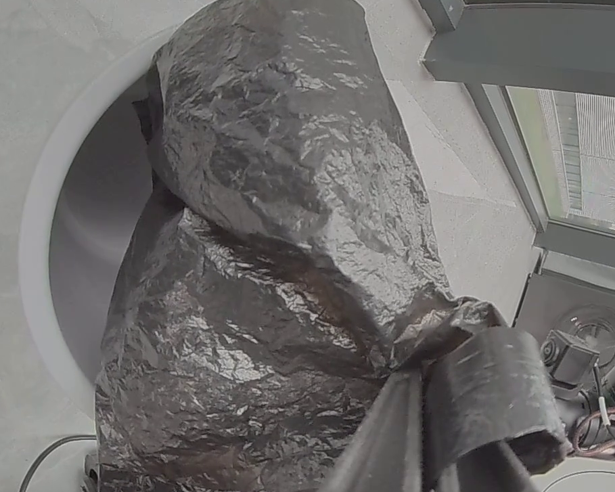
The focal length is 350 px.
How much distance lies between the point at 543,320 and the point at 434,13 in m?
1.811

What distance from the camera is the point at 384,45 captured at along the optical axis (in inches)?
20.01

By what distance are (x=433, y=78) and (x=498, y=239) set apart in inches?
31.52

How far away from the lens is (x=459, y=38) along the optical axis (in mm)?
526

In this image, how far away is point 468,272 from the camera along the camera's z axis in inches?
40.81

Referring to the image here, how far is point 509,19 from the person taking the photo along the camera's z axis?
46.3 cm

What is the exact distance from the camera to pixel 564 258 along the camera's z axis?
1743mm

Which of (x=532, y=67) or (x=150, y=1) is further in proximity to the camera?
(x=532, y=67)

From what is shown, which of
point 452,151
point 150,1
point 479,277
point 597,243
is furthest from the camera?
point 597,243

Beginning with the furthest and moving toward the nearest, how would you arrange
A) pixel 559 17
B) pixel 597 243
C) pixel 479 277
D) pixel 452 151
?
pixel 597 243 > pixel 479 277 > pixel 452 151 > pixel 559 17

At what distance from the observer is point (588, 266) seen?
163.2cm

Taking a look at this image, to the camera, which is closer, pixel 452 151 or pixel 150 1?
pixel 150 1

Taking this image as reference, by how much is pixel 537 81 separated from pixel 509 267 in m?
1.133

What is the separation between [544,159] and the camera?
104.3 cm

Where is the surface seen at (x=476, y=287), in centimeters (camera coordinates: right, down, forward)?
(57.9, 16.0, 114.1)

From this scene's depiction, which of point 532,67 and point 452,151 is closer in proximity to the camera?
point 532,67

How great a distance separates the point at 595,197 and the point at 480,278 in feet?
2.184

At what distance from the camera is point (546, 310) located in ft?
5.511

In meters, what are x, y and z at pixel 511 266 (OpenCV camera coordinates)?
(0.911, 0.117, 1.424)

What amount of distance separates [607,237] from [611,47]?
1.552 meters

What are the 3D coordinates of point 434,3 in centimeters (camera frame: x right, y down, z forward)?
(20.1, -42.6, 49.9)

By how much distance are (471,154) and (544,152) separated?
0.437 m

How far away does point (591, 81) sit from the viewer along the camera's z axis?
37.1 centimetres
